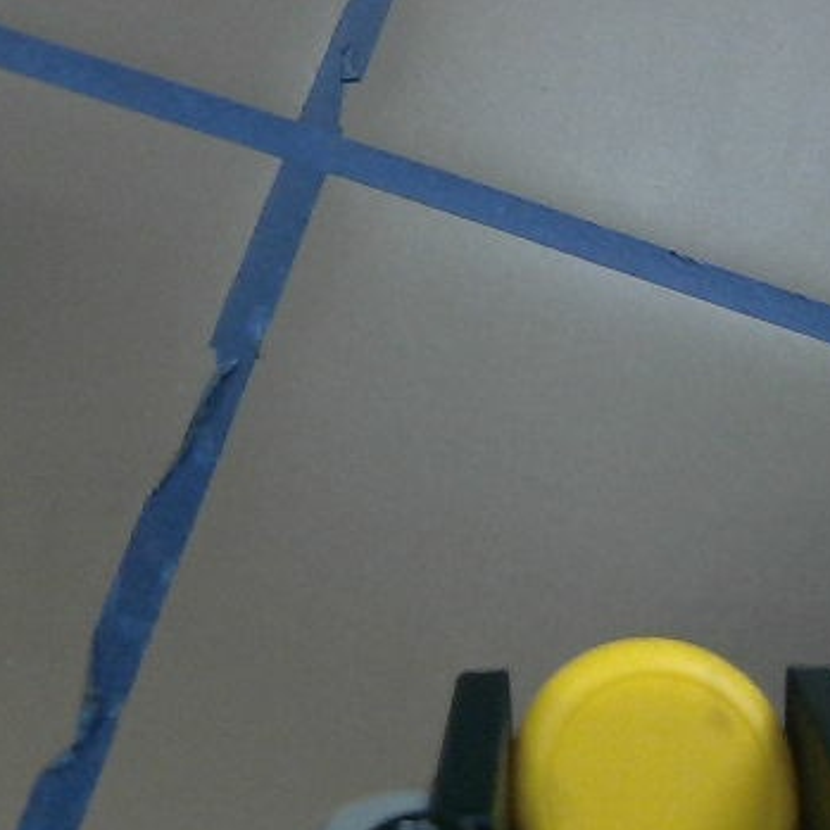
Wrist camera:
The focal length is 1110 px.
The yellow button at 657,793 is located 2.2 cm from the end effector's fingertips.
